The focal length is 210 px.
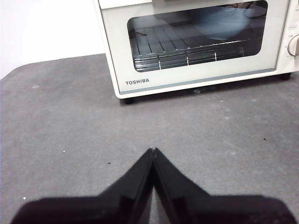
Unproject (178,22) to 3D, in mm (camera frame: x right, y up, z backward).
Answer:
(39, 140, -333)

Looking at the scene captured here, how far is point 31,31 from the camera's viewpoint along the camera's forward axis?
0.669 m

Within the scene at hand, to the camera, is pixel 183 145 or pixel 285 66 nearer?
pixel 183 145

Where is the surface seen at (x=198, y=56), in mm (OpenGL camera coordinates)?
(78, 97, -365)

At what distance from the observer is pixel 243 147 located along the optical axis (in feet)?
0.940

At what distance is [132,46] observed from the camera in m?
0.346

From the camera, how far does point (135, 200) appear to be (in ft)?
0.247

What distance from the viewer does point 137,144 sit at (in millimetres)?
315

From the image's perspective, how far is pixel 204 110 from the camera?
0.368 metres

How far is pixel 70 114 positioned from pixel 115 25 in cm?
18.9

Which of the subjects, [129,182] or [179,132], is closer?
[129,182]

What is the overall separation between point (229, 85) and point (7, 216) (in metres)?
0.414

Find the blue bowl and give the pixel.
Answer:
[219, 21]

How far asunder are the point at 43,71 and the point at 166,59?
1.458 ft

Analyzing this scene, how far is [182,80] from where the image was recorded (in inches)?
15.19

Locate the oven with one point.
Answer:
(196, 42)

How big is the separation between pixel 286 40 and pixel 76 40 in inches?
23.41

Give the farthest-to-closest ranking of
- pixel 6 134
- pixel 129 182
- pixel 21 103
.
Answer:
1. pixel 21 103
2. pixel 6 134
3. pixel 129 182

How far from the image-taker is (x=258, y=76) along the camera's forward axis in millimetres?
391
